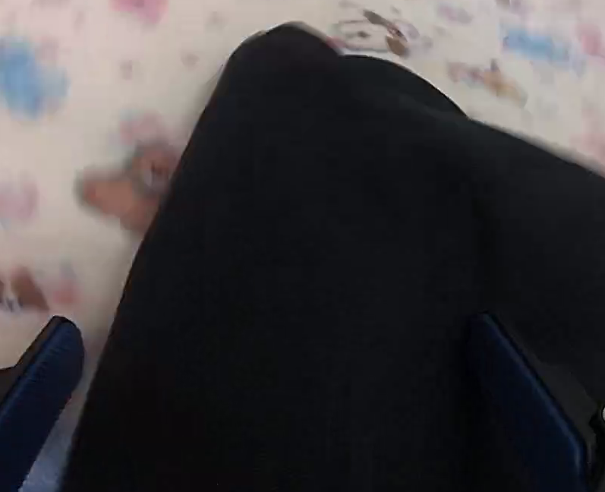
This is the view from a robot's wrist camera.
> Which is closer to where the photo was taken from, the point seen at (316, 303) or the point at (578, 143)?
the point seen at (316, 303)
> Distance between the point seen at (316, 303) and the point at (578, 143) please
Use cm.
15 cm
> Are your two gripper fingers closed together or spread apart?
They are spread apart.
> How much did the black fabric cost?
I can't tell from the photo.
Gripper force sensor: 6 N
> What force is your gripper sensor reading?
My gripper force sensor reads 6 N.
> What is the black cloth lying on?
It is lying on a pale fabric with a colourful print.
